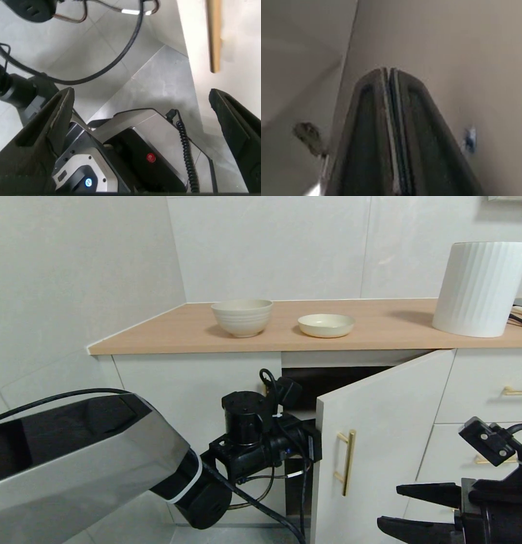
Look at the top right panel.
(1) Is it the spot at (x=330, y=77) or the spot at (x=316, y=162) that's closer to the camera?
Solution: spot at (x=330, y=77)
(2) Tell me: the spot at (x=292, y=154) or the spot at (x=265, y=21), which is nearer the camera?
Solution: spot at (x=265, y=21)
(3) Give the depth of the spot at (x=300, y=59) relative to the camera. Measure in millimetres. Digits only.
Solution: 504
